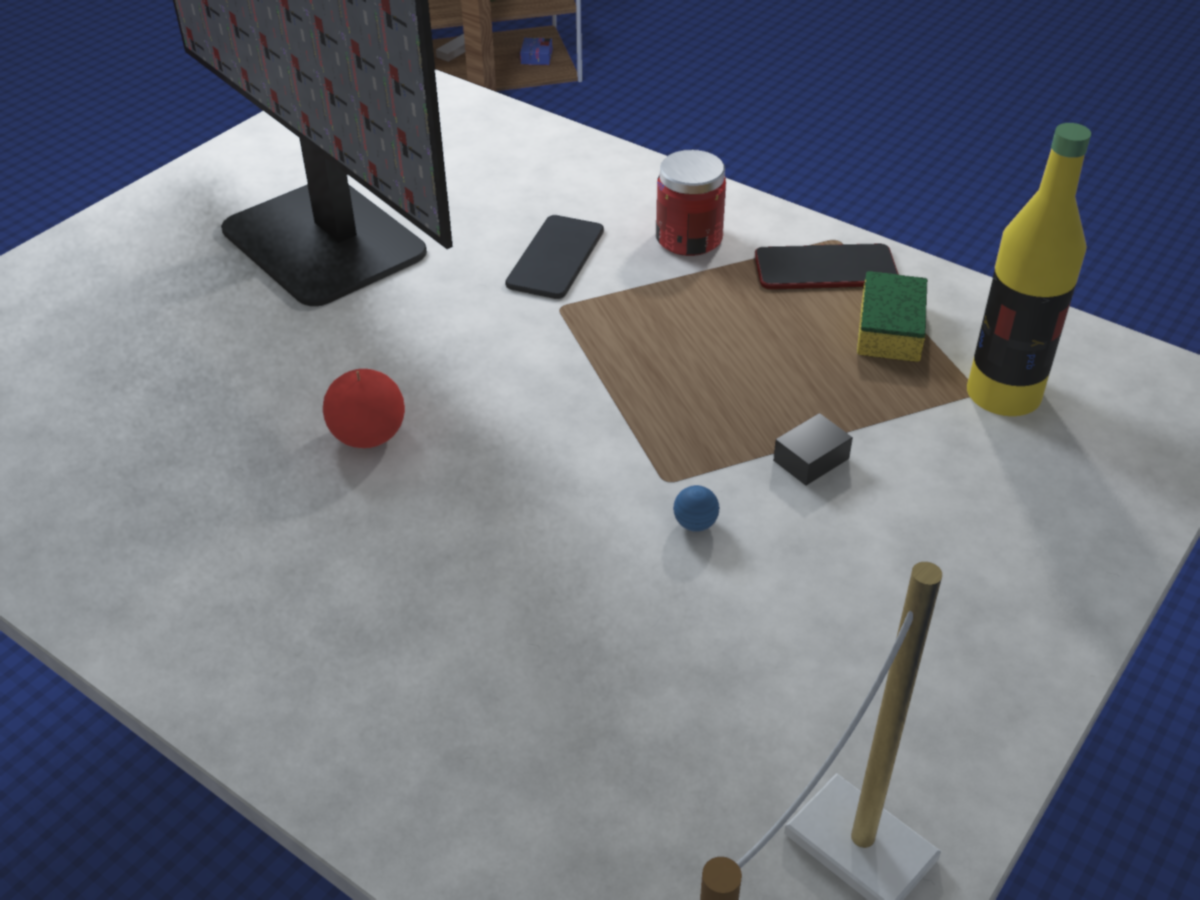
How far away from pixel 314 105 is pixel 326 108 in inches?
1.07

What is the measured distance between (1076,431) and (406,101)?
730 millimetres

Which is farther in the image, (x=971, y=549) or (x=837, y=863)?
(x=971, y=549)

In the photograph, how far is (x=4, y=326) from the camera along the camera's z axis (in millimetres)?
1465

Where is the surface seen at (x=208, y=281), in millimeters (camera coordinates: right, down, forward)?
(-448, -193, 1523)

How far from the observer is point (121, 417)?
1.355 meters

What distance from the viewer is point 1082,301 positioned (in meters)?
2.614

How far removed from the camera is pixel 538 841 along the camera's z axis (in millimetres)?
1003

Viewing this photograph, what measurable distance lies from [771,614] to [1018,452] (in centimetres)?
33.1

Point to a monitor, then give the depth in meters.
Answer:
(340, 120), 1.381 meters

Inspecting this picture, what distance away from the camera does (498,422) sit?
52.94 inches

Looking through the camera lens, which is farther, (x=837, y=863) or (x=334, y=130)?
(x=334, y=130)

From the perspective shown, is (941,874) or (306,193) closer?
(941,874)

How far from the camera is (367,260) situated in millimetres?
1533

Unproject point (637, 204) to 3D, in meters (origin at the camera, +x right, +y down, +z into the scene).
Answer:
(0.046, -0.301, 1.631)

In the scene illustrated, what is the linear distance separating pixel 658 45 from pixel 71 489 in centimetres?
247.4

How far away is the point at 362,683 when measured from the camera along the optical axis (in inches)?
43.73

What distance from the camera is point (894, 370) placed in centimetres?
139.8

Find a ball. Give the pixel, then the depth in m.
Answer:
[696, 508], 1.204 m
